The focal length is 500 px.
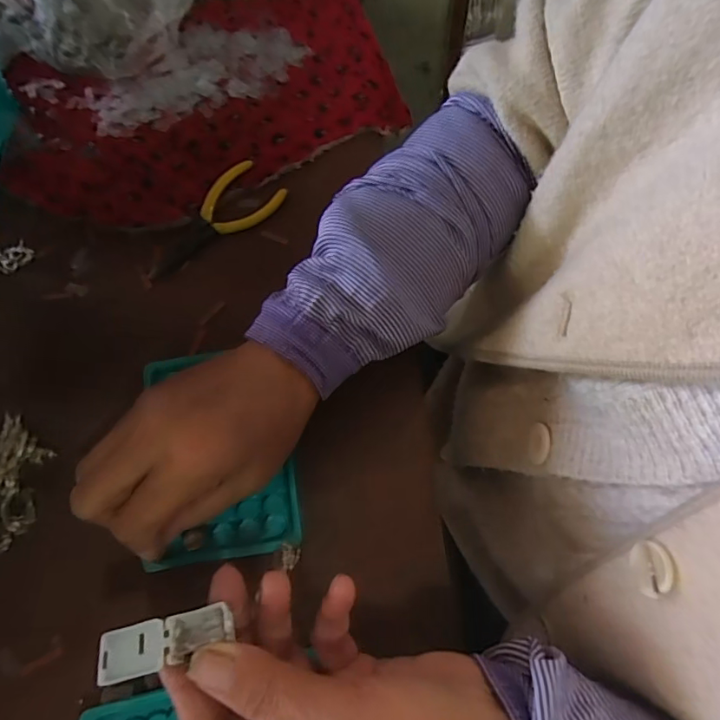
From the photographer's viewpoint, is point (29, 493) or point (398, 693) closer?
point (398, 693)

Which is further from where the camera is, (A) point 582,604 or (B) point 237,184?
(B) point 237,184

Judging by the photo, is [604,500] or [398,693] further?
[604,500]

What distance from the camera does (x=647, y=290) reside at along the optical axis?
209 millimetres

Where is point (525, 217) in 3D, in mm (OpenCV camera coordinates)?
(101, -87, 308)

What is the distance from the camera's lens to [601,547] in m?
0.267

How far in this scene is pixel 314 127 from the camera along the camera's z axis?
430 millimetres

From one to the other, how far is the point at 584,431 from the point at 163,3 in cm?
50.2

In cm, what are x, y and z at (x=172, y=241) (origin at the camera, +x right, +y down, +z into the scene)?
(-14.4, -9.1, 38.7)

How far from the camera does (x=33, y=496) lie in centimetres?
31.6

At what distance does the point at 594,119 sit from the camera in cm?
23.4

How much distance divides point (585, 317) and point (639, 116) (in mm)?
89

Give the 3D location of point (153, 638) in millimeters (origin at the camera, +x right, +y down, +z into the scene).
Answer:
(-87, 117, 212)

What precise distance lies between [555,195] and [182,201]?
0.280 m

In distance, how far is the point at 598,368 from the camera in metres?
0.234

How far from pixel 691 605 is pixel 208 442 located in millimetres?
218

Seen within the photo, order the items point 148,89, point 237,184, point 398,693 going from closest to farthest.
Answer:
point 398,693 → point 237,184 → point 148,89

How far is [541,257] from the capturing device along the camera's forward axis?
31.0 cm

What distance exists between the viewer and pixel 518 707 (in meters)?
0.196

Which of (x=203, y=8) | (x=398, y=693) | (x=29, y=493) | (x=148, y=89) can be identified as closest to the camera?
(x=398, y=693)

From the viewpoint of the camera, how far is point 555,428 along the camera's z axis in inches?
11.59

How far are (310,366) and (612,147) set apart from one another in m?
0.185

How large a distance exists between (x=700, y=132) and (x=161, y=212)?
0.349 metres
